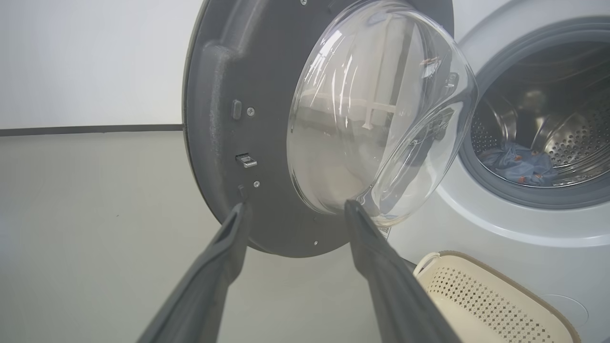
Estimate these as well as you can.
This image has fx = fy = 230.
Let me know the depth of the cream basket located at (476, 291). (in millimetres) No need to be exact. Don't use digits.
five hundred thirty-four millimetres
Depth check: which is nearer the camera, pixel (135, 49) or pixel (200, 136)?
pixel (200, 136)
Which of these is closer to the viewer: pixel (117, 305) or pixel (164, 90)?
pixel (117, 305)
